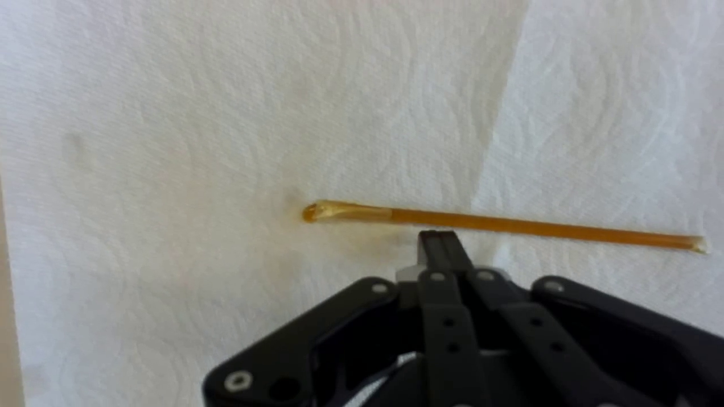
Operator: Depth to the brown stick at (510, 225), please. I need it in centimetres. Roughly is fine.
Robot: Roughly 17 centimetres from the viewpoint.
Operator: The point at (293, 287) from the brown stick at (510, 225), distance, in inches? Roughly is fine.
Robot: Estimated: 4 inches.
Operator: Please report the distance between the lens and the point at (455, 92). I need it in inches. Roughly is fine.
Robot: Roughly 6 inches from the viewpoint.
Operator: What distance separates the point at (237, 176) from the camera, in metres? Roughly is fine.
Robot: Estimated at 0.17 metres.
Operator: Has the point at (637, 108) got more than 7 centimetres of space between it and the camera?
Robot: Yes.
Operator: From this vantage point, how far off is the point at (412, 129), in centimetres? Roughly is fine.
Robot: 16 centimetres.
